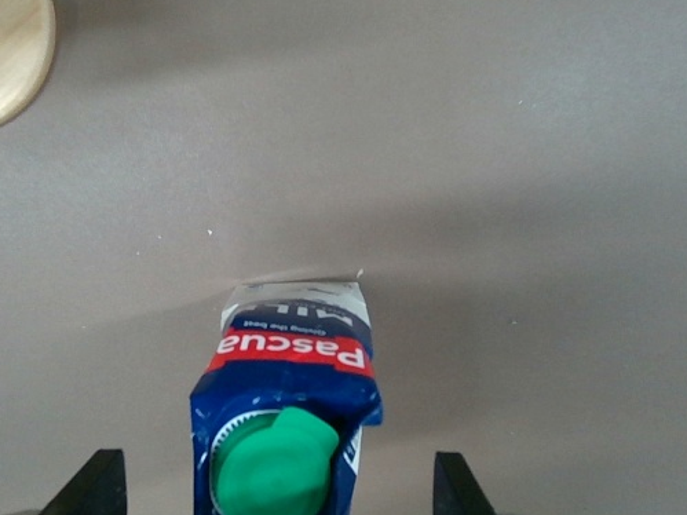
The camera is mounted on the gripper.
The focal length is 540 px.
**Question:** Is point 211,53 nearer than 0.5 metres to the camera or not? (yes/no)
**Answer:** Yes.

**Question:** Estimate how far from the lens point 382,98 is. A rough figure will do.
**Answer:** Approx. 0.32 metres.

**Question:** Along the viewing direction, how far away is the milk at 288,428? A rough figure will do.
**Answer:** Approx. 0.14 metres.

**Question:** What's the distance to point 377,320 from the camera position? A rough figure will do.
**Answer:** Approx. 0.33 metres.

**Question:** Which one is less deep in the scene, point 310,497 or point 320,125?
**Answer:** Point 310,497.

